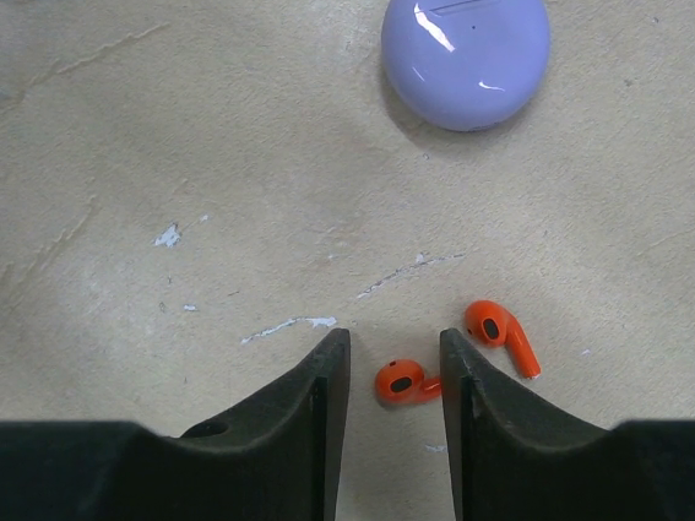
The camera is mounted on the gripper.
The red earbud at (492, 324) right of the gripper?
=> Yes
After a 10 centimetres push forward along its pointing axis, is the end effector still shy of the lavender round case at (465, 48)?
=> No
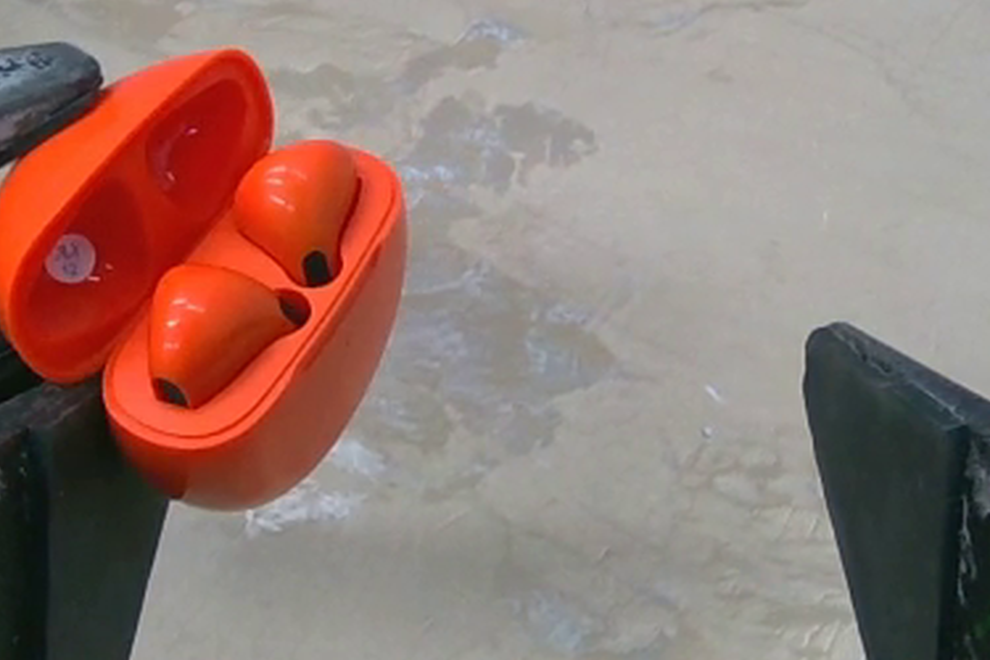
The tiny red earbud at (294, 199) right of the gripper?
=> No
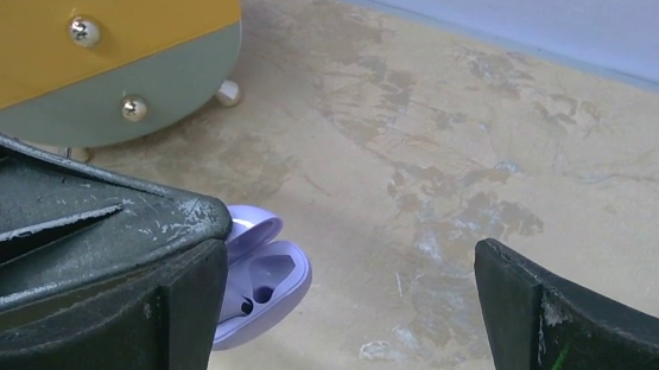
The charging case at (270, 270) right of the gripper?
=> No
